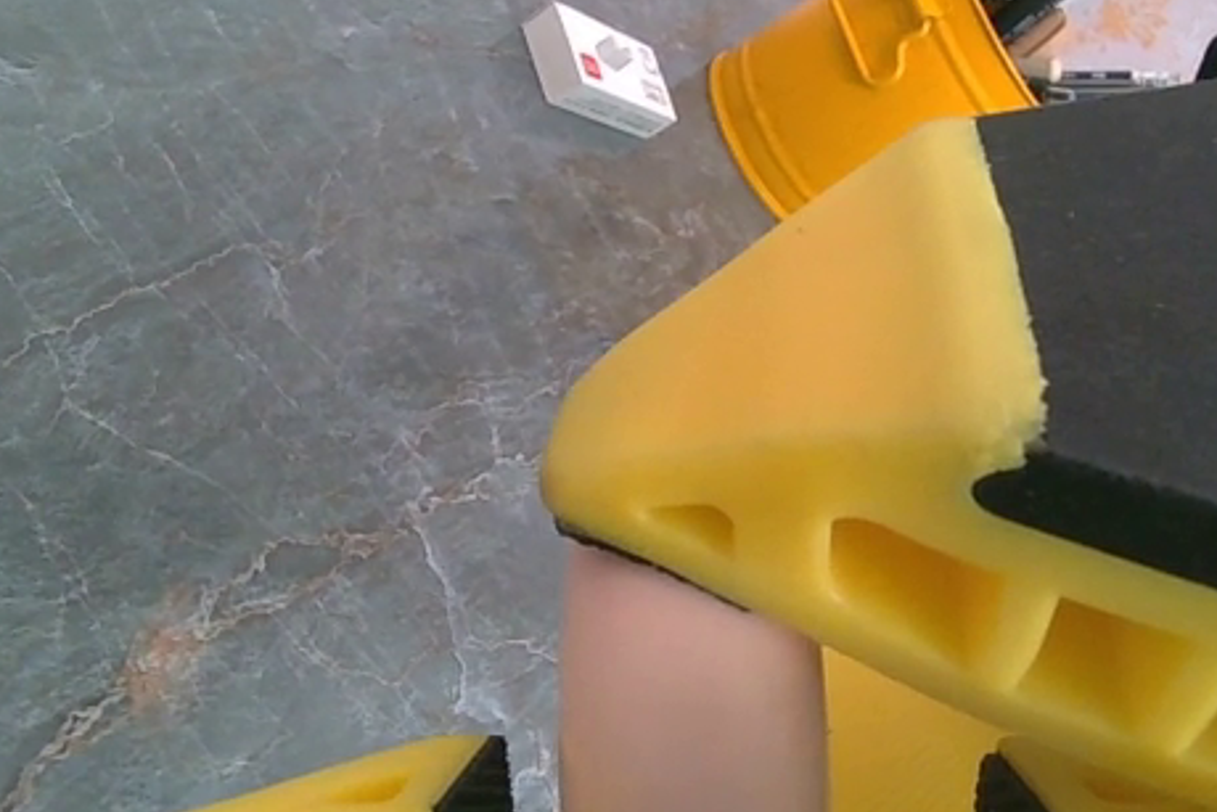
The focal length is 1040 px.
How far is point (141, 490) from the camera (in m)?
0.174
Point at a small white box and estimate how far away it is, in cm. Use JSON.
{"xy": [593, 67], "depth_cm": 33.2}
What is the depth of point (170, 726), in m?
0.163
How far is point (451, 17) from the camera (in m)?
0.304
